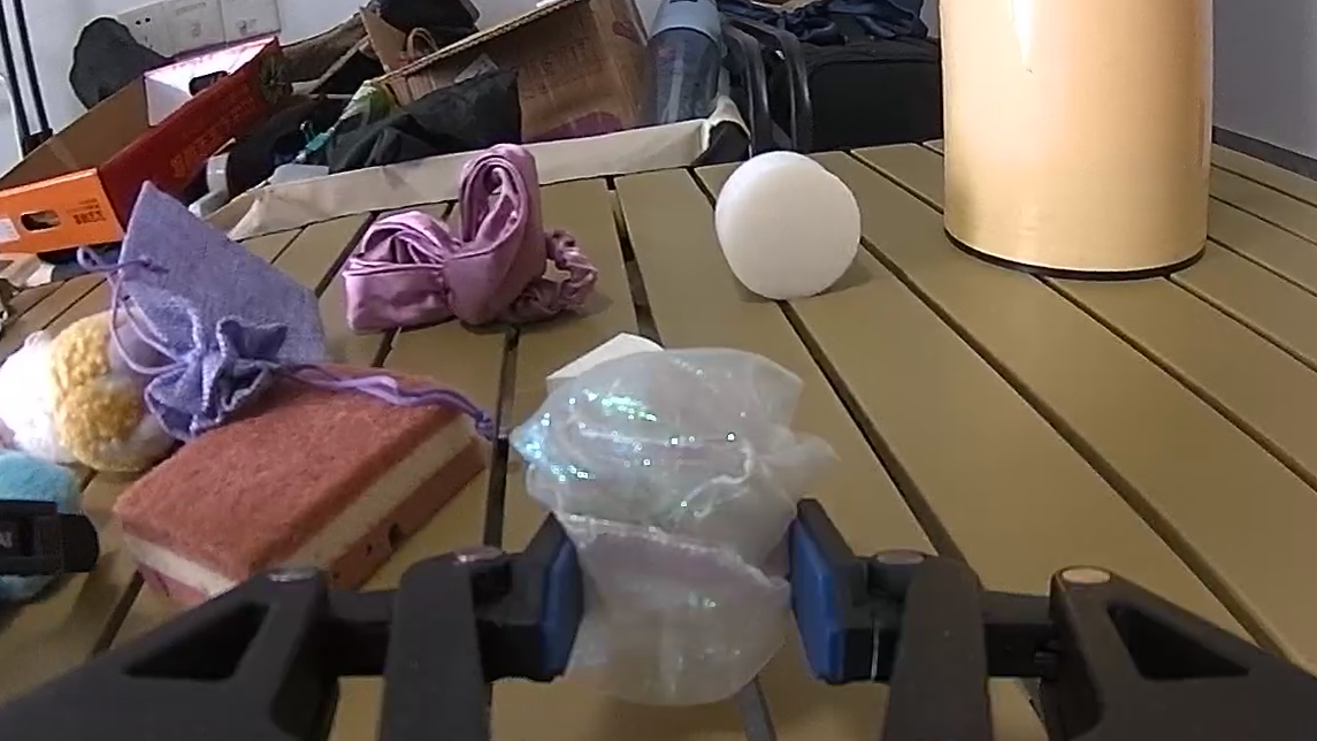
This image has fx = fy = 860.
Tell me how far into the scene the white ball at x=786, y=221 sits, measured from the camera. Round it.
~36 centimetres.
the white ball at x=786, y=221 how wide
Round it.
~6 centimetres.
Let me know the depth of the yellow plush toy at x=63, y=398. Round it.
~26 centimetres.
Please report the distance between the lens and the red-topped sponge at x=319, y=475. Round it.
~21 centimetres.
